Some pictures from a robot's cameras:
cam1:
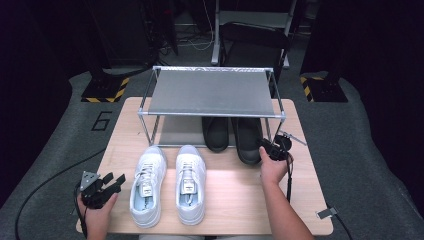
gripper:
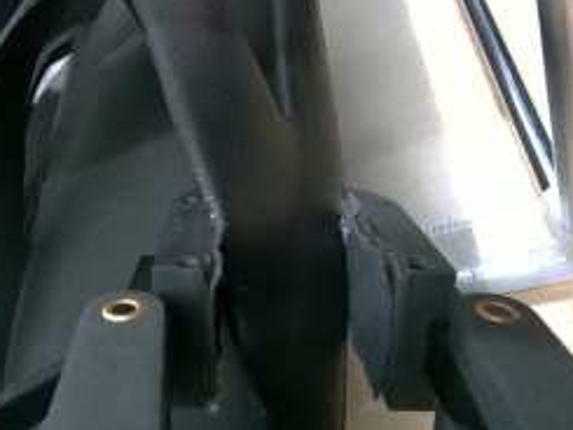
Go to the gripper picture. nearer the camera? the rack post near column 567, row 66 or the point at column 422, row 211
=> The rack post near column 567, row 66.
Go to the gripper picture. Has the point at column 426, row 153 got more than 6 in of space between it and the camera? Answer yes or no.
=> Yes.
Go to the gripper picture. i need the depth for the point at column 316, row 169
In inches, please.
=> 4.3 in.
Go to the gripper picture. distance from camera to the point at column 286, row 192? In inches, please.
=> 3.8 in.
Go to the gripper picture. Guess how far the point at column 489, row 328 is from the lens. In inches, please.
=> 2.8 in.
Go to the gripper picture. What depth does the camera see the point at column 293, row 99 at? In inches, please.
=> 4.5 in.
